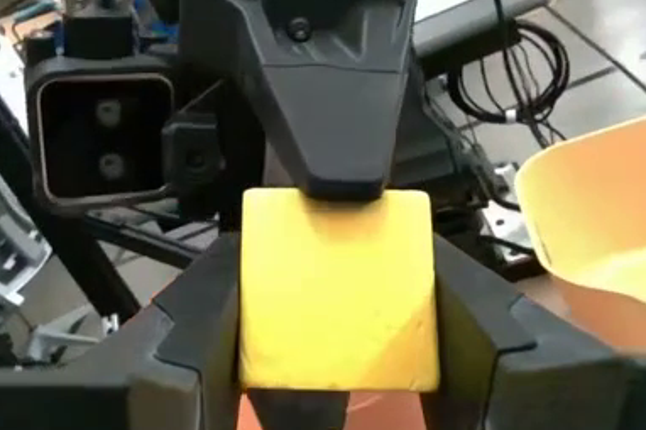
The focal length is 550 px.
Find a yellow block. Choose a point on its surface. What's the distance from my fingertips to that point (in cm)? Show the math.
Where the fingertips would meet: pixel (307, 260), depth ≈ 10.9 cm
Yellow block: pixel (340, 280), depth ≈ 8.6 cm
Ahead = object depth - fingertip depth = 8.6 - 10.9 = -2.3 cm
Right of the fingertips ≈ 0.3 cm
Down from the fingertips ≈ -0.1 cm
Total distance = √(ahead² + right² + down²) = √((-2.3)² + 0.3² + (-0.1)²) = 2.3 cm
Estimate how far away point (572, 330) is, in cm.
6.7
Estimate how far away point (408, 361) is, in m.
0.082
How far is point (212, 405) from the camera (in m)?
0.068
